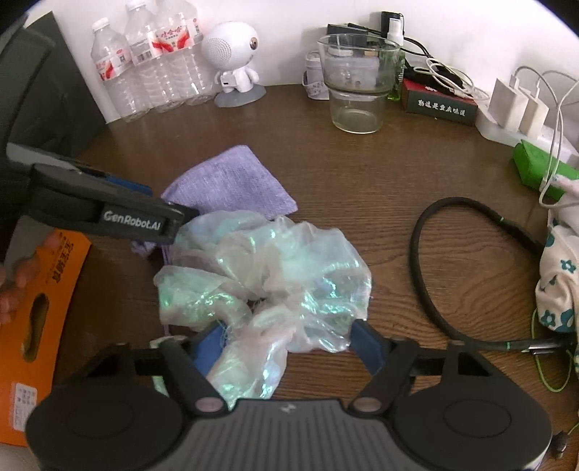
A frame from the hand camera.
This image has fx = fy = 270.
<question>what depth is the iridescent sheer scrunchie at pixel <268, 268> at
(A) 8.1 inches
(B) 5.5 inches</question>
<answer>(B) 5.5 inches</answer>
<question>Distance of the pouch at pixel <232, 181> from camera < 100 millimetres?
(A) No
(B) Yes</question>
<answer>(A) No</answer>
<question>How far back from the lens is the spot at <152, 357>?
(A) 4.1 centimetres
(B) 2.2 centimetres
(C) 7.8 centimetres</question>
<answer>(C) 7.8 centimetres</answer>
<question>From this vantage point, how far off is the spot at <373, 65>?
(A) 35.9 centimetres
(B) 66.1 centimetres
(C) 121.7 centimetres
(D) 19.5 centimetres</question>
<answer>(D) 19.5 centimetres</answer>
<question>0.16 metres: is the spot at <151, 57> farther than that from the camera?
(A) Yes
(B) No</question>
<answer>(A) Yes</answer>
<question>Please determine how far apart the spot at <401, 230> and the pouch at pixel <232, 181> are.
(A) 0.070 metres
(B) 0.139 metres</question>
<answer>(B) 0.139 metres</answer>
